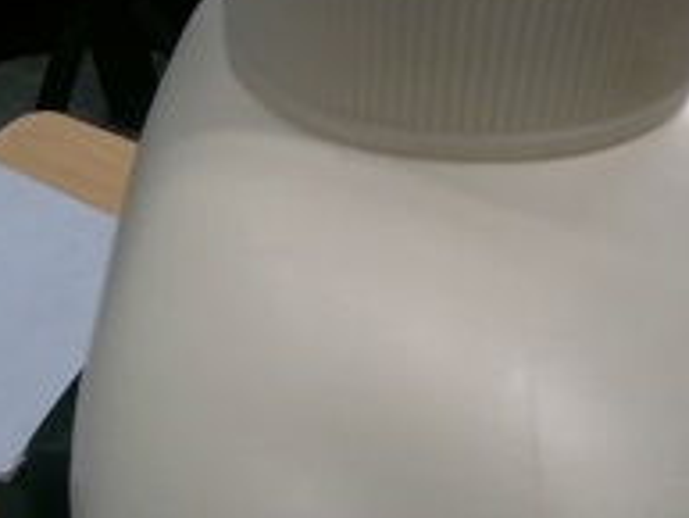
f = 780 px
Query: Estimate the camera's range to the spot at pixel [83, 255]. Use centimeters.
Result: 43.0 centimeters.
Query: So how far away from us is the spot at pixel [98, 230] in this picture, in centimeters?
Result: 44.3 centimeters.
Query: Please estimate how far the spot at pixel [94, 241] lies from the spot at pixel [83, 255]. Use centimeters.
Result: 1.1 centimeters.
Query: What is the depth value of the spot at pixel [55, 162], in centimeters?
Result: 50.9 centimeters.
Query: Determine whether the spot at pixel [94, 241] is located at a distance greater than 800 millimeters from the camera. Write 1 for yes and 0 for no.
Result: 0
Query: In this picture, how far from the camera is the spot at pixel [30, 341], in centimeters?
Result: 38.8 centimeters.
